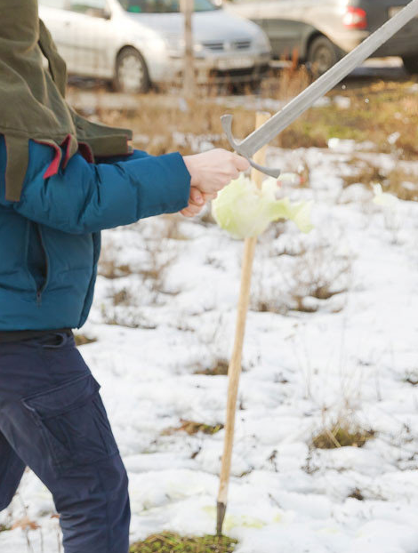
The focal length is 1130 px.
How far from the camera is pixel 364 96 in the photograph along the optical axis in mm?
12981

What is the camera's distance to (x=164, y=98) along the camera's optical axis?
40.0 ft

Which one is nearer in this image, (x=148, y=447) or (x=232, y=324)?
(x=148, y=447)

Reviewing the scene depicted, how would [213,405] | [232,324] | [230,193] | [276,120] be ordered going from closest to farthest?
[276,120]
[230,193]
[213,405]
[232,324]

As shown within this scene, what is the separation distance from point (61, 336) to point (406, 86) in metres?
12.1

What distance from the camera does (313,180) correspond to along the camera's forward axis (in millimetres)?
9229

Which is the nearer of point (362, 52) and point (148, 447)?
point (362, 52)

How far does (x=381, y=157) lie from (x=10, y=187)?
26.4 feet

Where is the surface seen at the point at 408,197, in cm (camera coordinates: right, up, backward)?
(151, 59, -866)

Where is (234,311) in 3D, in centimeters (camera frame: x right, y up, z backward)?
(14, -19, -624)

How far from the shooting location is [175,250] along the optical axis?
24.7ft

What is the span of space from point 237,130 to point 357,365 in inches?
202

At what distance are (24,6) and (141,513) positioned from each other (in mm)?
2019

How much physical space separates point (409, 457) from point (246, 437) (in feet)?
2.13

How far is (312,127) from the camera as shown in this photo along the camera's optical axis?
36.8 feet

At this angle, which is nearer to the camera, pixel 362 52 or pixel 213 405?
pixel 362 52

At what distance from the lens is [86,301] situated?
107 inches

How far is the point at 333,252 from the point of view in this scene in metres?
7.26

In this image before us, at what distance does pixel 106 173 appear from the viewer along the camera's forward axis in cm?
248

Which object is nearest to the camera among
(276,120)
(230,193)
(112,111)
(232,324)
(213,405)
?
(276,120)

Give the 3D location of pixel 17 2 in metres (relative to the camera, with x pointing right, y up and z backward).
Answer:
(-0.42, 0.60, -2.47)

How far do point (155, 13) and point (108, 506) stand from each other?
1165 cm

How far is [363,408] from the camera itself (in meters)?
4.79
